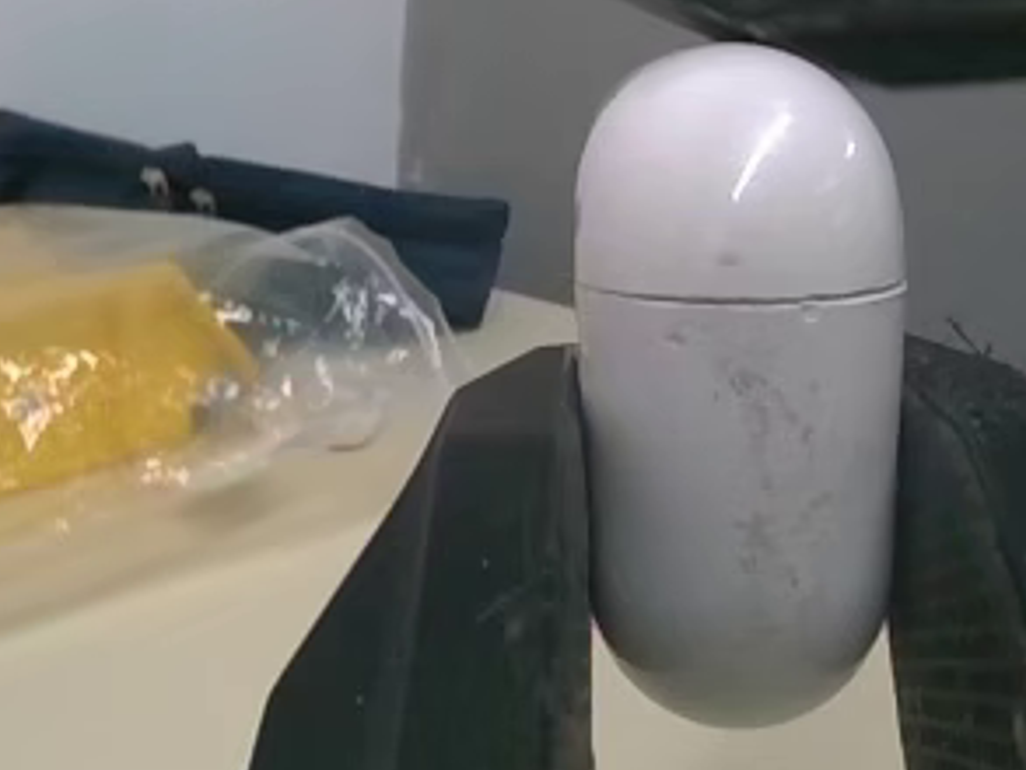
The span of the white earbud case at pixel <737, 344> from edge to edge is 2.0 cm.
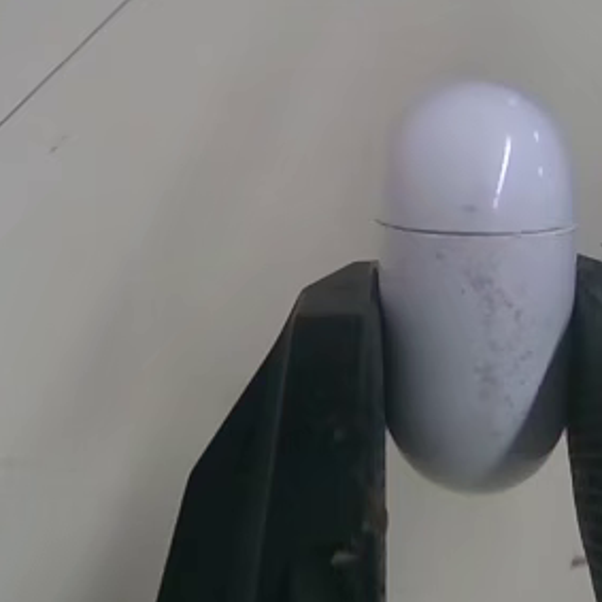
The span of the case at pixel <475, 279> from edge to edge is 1.9 cm.
